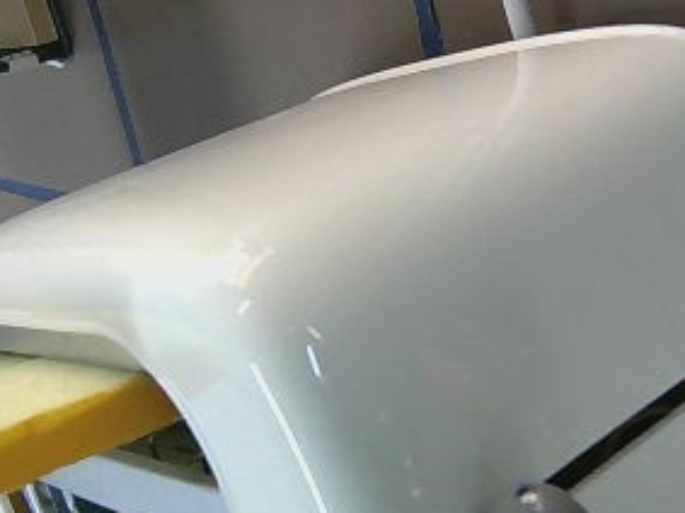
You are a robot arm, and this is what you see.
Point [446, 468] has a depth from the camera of 19 centimetres.
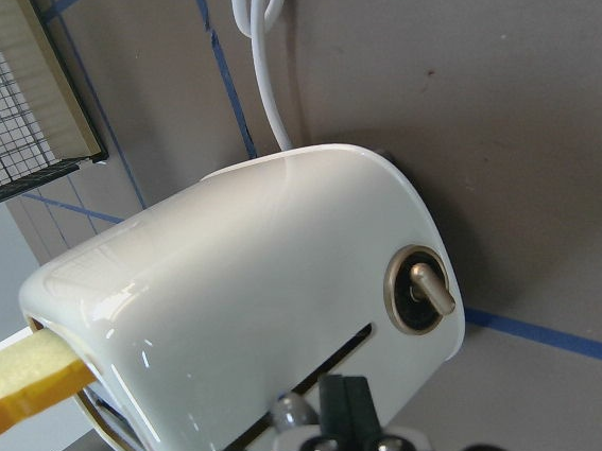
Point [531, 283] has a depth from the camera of 22 centimetres.
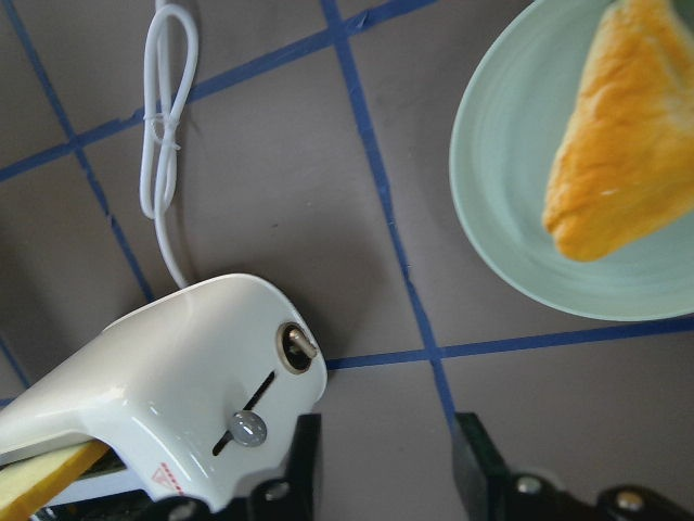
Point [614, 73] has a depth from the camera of 24 centimetres.
